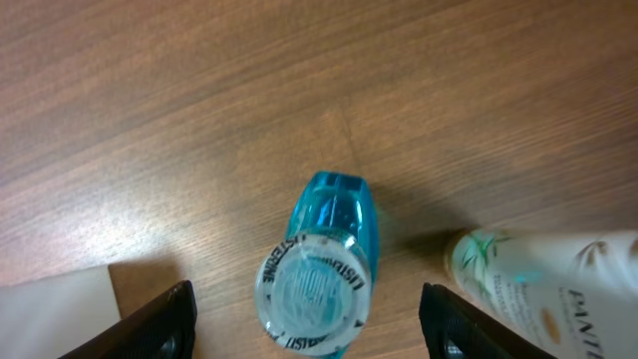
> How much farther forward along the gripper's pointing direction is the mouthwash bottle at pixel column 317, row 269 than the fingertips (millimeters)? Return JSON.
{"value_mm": 5}
